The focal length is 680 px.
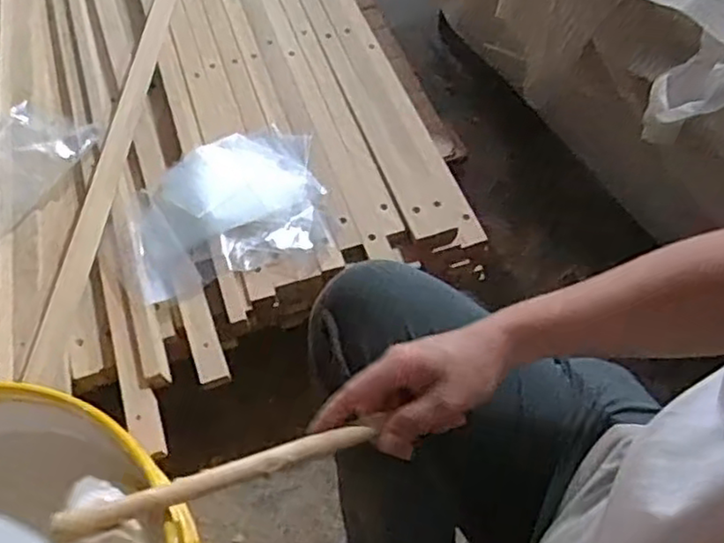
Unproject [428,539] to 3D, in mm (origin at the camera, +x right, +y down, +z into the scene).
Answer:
(72, 291, 737)

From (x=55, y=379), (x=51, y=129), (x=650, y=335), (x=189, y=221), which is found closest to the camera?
(x=650, y=335)

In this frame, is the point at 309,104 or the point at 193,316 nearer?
the point at 193,316

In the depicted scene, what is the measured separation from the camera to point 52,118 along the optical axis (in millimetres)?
883

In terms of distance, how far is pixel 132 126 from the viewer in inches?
34.55

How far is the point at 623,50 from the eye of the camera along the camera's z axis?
82.2 cm

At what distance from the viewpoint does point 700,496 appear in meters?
0.291

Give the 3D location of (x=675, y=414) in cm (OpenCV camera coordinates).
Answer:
(15.6, 7.1, 33.8)

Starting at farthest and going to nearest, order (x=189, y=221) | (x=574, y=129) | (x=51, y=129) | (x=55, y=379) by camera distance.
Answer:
(x=574, y=129), (x=51, y=129), (x=189, y=221), (x=55, y=379)

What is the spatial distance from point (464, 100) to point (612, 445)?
840 millimetres

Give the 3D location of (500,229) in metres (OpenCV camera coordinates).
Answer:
(0.209, -0.063, 1.025)

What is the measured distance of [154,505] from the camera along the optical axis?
1.457 ft

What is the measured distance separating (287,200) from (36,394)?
37.6 centimetres

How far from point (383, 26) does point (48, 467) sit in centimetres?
87.0

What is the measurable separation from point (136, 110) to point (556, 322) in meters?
0.650

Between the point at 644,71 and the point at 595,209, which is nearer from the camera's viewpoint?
the point at 644,71

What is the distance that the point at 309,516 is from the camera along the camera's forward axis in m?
0.807

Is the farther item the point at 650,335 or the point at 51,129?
the point at 51,129

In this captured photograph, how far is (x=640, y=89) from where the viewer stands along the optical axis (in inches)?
32.43

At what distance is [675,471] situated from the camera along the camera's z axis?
1.025 feet

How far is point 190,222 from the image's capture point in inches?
30.08

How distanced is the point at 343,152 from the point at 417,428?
47.7 cm

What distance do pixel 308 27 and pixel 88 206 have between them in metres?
0.425
